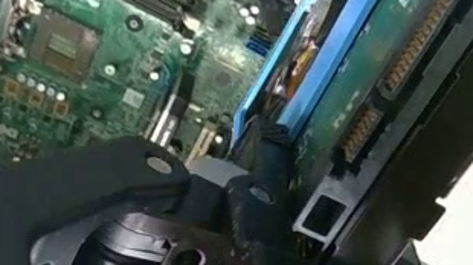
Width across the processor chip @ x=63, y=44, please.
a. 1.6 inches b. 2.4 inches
a
